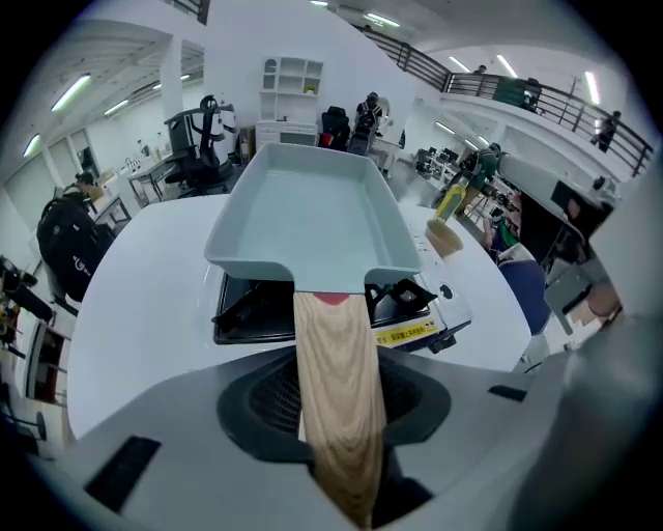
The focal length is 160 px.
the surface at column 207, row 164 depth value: 44.6 in
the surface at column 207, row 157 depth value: 43.4 in
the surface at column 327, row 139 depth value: 89.3 in
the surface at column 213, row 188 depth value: 63.2 in
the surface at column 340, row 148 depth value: 101.6 in
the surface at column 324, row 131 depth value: 92.9 in
